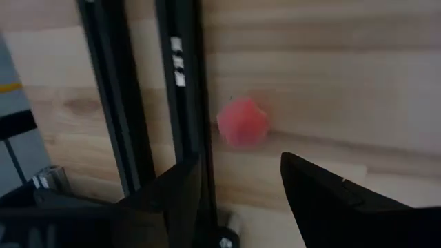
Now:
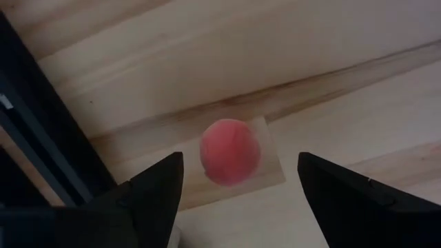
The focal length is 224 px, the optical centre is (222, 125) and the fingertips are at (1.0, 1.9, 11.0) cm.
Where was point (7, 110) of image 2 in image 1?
[177, 86]
